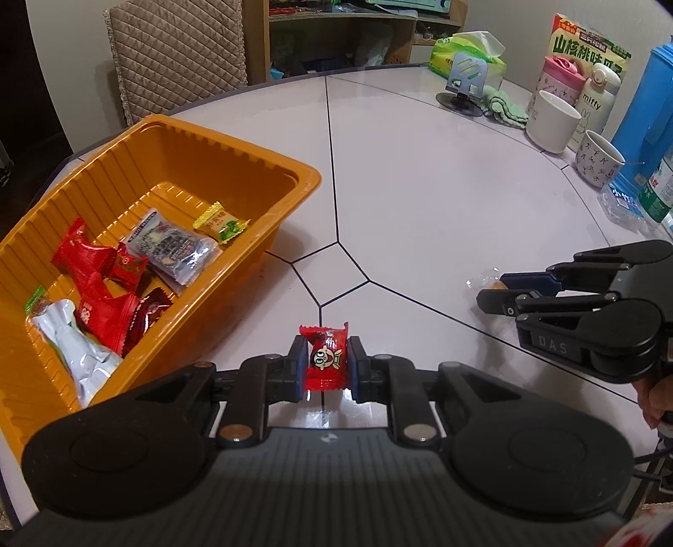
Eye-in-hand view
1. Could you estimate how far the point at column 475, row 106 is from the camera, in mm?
466
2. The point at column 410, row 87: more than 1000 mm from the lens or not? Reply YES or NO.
NO.
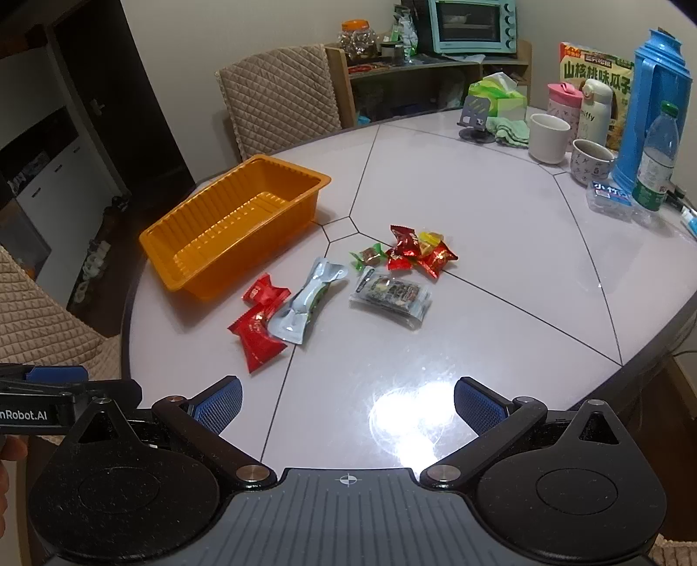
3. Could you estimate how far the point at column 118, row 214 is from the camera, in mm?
2353
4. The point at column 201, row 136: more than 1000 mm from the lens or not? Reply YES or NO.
YES.
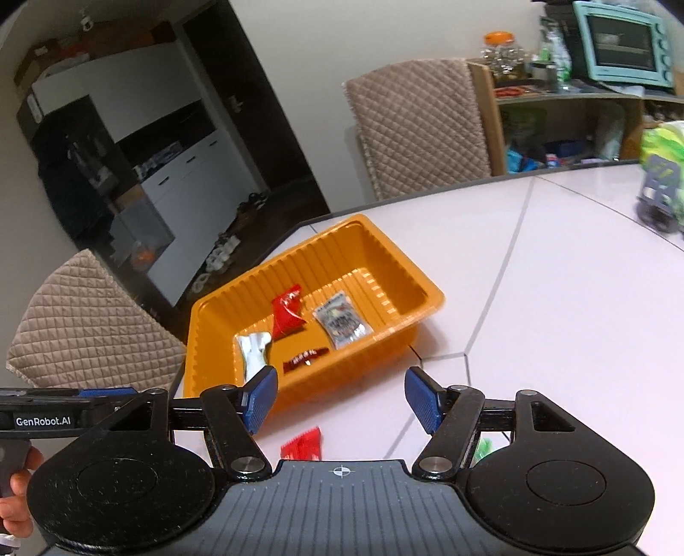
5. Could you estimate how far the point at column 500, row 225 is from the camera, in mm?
409
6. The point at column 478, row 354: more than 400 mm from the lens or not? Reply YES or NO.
NO.
